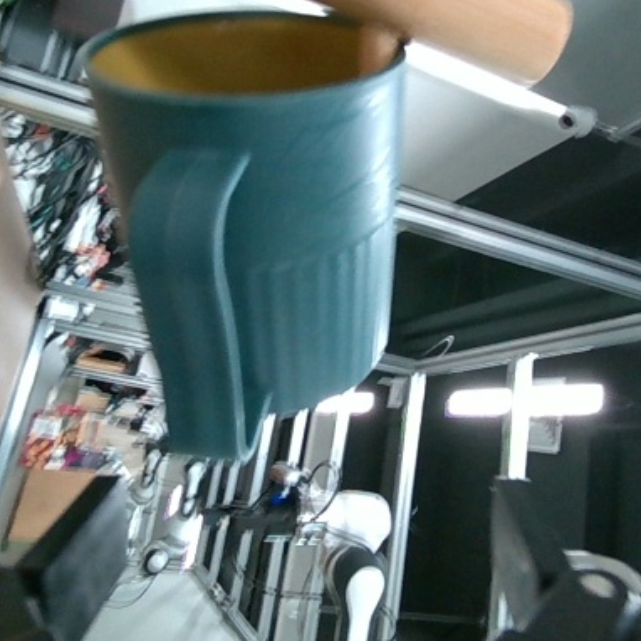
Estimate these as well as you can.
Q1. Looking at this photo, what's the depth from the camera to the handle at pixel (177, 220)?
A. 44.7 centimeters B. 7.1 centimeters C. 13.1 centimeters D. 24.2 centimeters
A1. C.

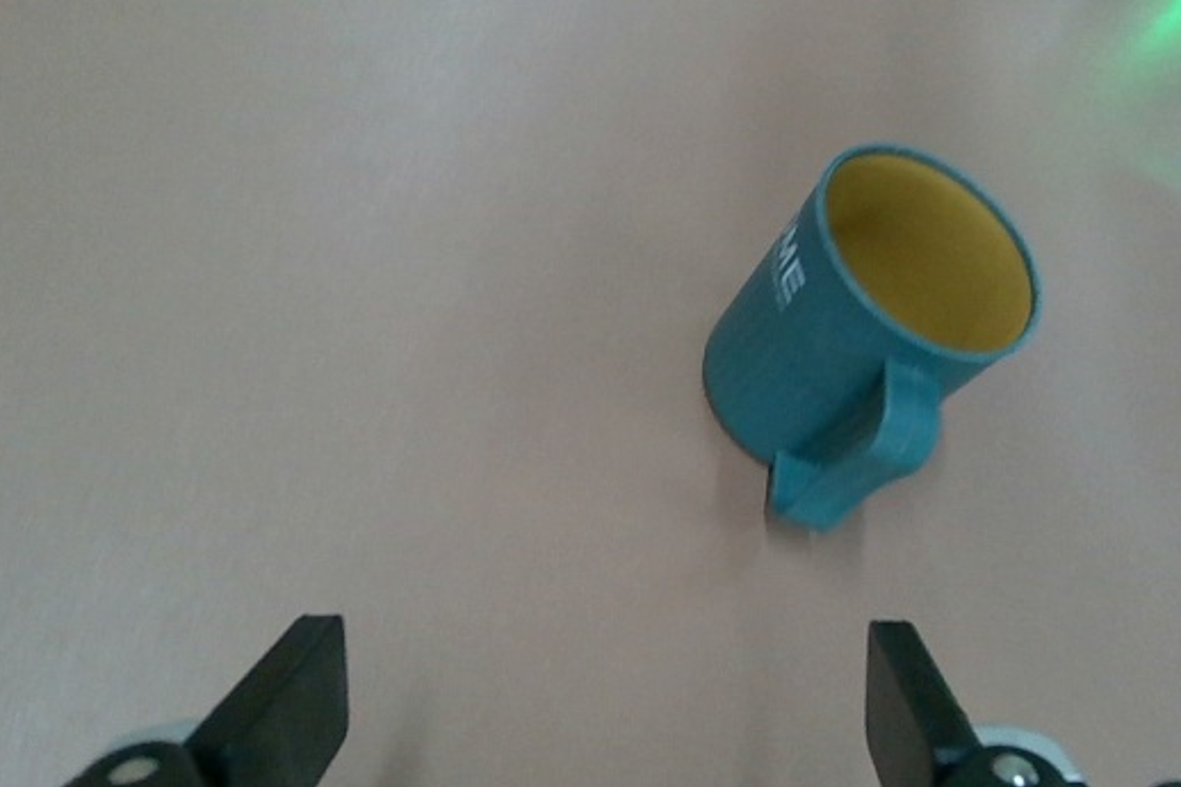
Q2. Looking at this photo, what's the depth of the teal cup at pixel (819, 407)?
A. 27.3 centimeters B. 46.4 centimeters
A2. A.

